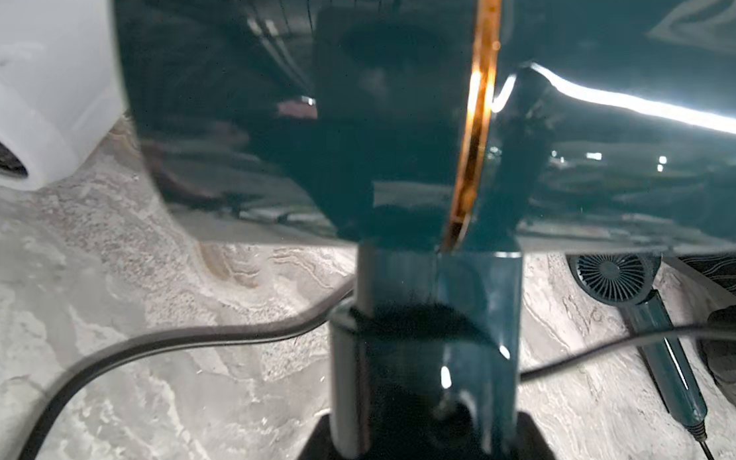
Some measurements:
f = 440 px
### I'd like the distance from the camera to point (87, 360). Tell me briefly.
19.4 centimeters, roughly.

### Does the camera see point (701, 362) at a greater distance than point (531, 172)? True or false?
true

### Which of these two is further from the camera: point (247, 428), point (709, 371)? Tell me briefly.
The more distant is point (709, 371).

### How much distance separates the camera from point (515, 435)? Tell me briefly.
It's roughly 8.3 centimeters from the lens.

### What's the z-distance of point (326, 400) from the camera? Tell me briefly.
Its depth is about 23.8 centimeters.

